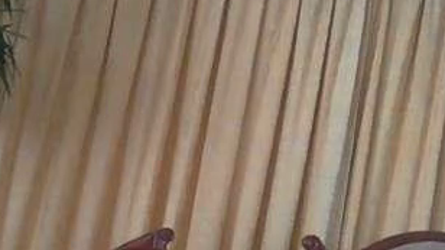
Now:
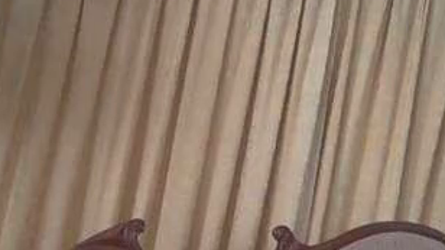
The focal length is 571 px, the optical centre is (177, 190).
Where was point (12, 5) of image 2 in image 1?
[45, 21]
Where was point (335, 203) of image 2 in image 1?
[367, 214]
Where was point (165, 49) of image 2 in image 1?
[194, 62]
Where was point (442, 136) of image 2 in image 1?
out of view
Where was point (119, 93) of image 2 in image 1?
[149, 105]
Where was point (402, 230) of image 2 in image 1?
[435, 240]
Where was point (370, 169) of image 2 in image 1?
[402, 180]
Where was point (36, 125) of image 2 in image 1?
[68, 137]
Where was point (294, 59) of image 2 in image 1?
[323, 71]
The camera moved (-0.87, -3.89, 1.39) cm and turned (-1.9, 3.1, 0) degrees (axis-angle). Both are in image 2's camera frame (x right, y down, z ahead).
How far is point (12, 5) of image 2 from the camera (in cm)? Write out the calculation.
In image 1: (45, 21)
Lens distortion: small
Without the rotation = (45, 21) rotated by (1.9, -3.1, 0) degrees = (10, -2)
Shift in y = -2 - 5 = -7 px, too small to triangulate
Depth by eye ≈ 263.3 cm
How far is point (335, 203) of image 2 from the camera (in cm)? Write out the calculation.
In image 1: (367, 214)
Lens distortion: small
Without the rotation = (367, 214) rotated by (1.9, -3.1, 0) degrees = (333, 195)
Shift in y = 195 - 203 = -8 px, too small to triangulate
Depth by eye ≈ 274.0 cm
